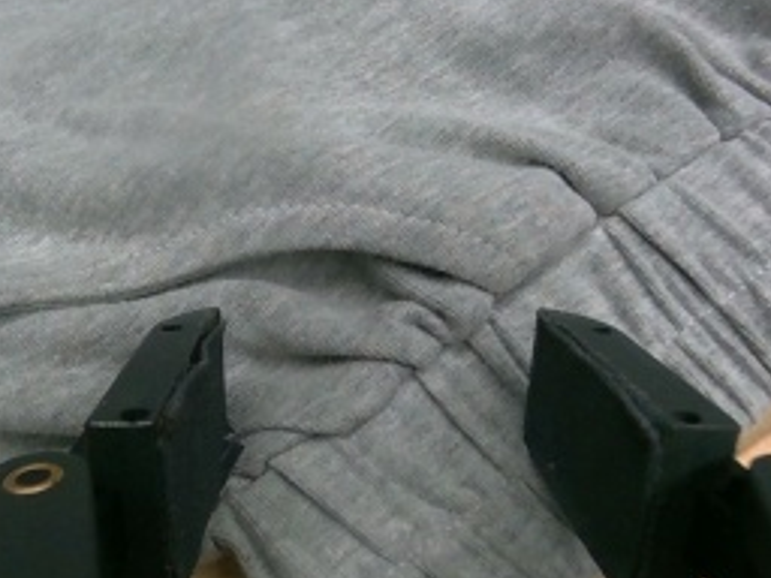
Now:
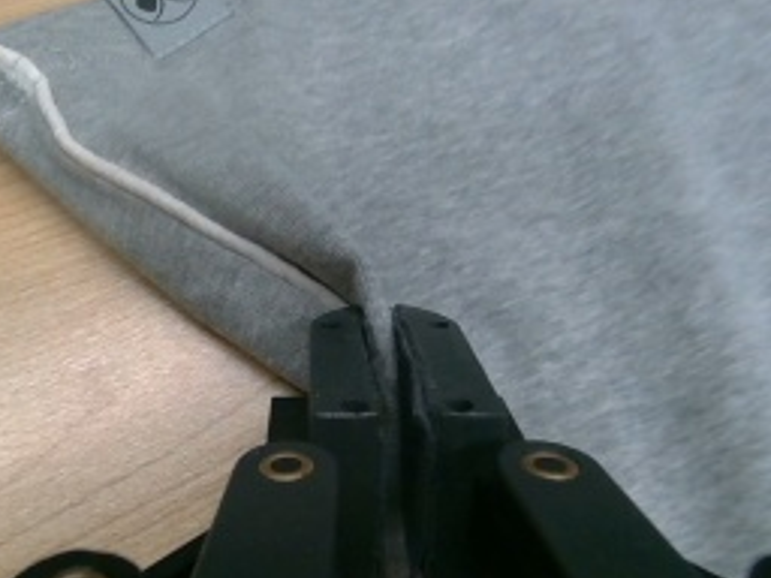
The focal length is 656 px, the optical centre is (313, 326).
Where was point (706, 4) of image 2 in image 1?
out of view
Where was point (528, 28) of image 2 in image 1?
out of view
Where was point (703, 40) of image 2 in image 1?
out of view
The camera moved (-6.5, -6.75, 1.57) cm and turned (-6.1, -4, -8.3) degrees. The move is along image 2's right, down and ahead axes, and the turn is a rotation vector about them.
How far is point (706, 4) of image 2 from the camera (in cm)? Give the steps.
Match in image 1: out of view, so can't triangulate
Depth by eye ~ 15.6 cm
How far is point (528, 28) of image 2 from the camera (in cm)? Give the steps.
Match in image 1: out of view, so can't triangulate
Depth by eye ~ 14.6 cm
